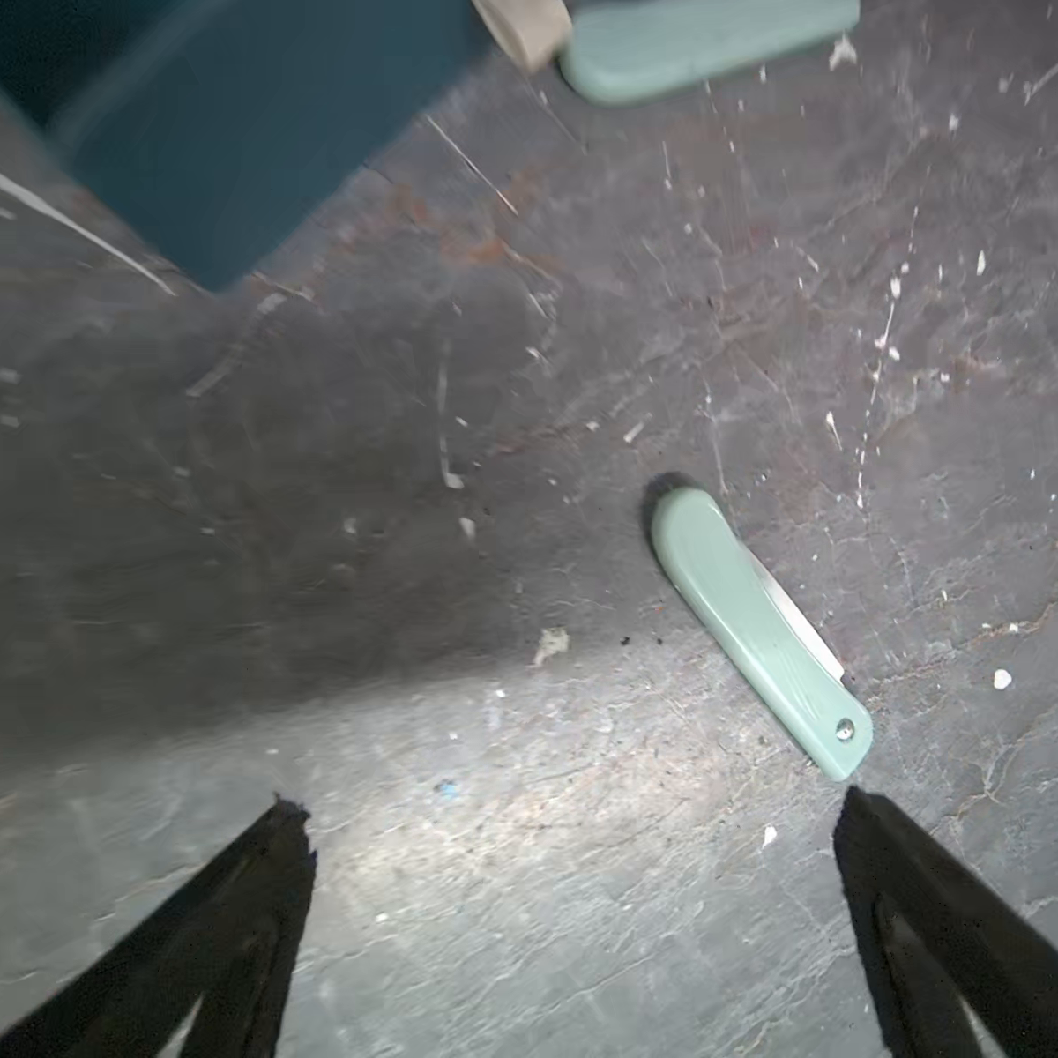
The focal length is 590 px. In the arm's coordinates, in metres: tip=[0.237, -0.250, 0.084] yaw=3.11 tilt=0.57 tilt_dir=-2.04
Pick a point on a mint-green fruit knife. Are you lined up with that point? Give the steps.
Mint-green fruit knife: pixel (778, 651)
Where the gripper would land: (513, 714)
Error right in the image ≈ 0.075 m
Error up in the image ≈ 0.014 m
Image right, in the arm's axes = (cos(yaw), sin(yaw)) = (cos(3.11), sin(3.11)) = (-1.000, 0.032)
Image up, in the arm's axes = (-sin(yaw), cos(yaw)) = (-0.032, -1.000)
Move = error right × image right + error up × image up = 0.075 × (-1.000, 0.032) + 0.014 × (-0.032, -1.000) = (-0.075, -0.012) m
New position = tip + move = (0.237, -0.250) + (-0.075, -0.012) = (0.162, -0.262) m
Distance to move = √((-0.075)² + (-0.012)²) = 0.076 m
Lined up (within 0.02 m)? 0.076 ≥ 0.02, so no
